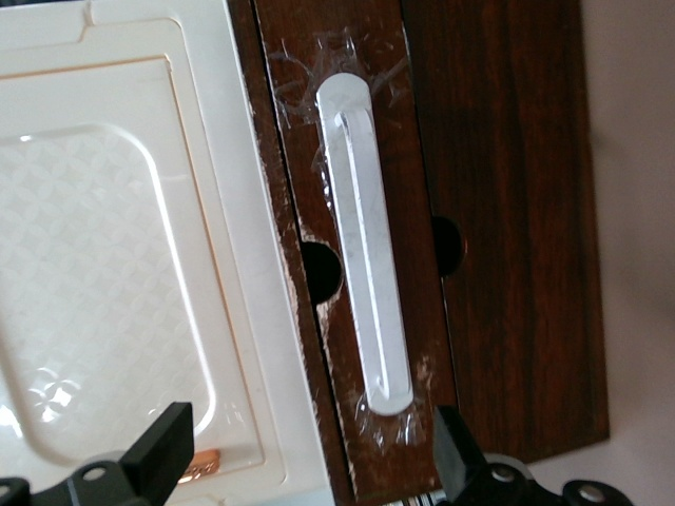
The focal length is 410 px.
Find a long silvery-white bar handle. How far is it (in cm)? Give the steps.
Location: (364, 254)
Edges: (339, 73), (389, 415)
Apparent size = √((389 − 339)² + (415 − 73)²) = 346 px
Actual size ≈ 21.6 cm
Depth = focal length × actual size / apparent size = 410 × 21.6 / 346 = 25.6 cm
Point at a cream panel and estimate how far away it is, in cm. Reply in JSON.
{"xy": [117, 265], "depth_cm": 25.0}
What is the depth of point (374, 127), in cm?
24.0
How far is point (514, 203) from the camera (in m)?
0.26
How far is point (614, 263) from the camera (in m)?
0.27
